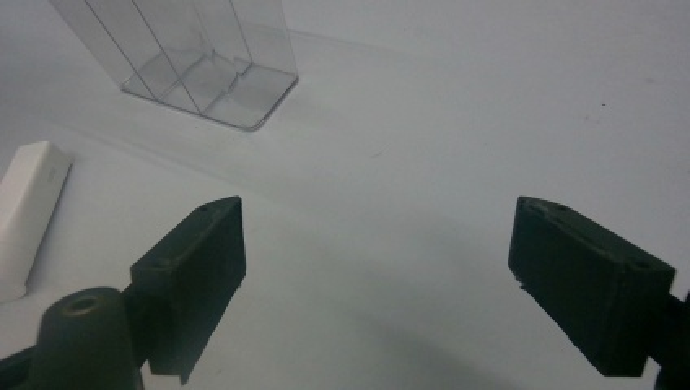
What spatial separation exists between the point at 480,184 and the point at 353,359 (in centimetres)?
10.5

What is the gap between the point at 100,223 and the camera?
194 mm

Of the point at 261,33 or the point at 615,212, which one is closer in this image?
the point at 615,212

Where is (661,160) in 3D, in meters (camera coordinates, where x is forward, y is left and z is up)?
(0.176, -0.159, 0.017)

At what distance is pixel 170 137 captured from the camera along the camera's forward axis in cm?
22.7

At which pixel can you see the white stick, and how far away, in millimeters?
(28, 215), 180 millimeters

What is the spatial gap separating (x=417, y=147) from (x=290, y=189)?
7.5cm

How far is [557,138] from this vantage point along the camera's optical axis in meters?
0.191

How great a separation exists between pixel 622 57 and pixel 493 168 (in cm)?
12.5

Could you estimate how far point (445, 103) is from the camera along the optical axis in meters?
0.216

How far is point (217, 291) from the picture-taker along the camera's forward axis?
3.17 inches

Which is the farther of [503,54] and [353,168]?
[503,54]

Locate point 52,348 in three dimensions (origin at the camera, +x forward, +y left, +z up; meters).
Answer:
(0.051, 0.042, -0.022)

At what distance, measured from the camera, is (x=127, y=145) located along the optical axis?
227mm

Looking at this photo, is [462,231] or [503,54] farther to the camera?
[503,54]

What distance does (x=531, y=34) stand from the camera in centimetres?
24.4

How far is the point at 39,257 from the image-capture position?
18.5 centimetres

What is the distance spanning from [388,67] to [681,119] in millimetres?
166
